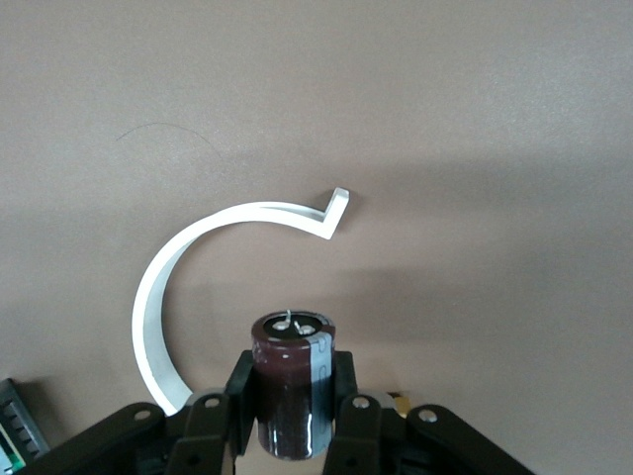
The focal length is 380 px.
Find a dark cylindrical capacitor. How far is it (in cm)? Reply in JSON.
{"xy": [290, 382], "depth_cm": 13.1}
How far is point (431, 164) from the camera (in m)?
0.23
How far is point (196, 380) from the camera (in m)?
0.26
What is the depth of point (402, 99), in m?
0.22
